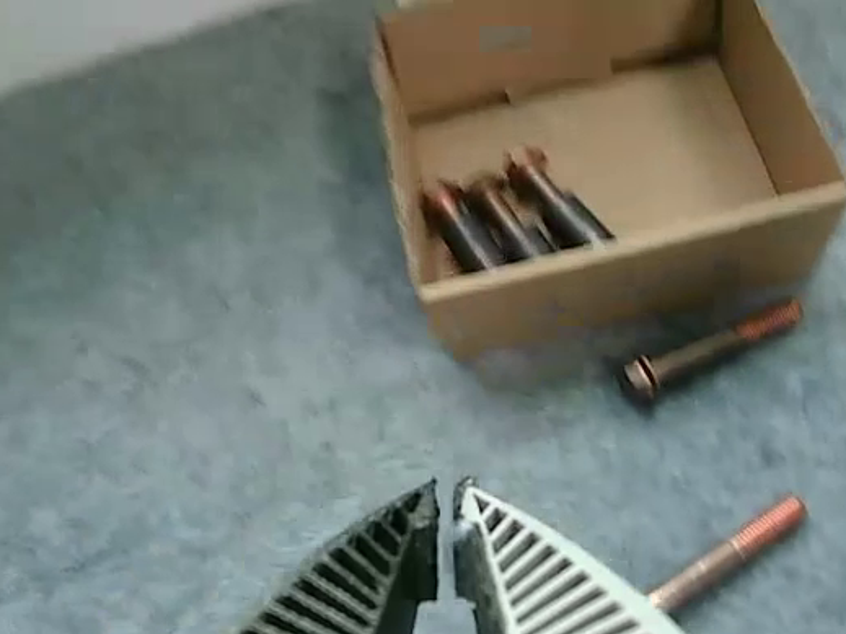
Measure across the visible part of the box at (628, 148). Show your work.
True size ≈ 15.8 cm
Edges: (391, 190), (814, 116)
Size in the image = √((814 − 391)² + (190 − 116)²) = 429 px
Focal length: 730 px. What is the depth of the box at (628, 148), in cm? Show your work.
Distance = focal length × true size / size in the image = 730 × 15.8 / 429 = 26.9 cm
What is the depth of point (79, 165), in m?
0.387
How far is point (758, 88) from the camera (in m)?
0.309
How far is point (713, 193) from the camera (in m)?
0.315
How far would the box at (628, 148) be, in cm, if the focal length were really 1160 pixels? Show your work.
Distance = focal length × true size / size in the image = 1160 × 15.8 / 429 = 42.7 cm
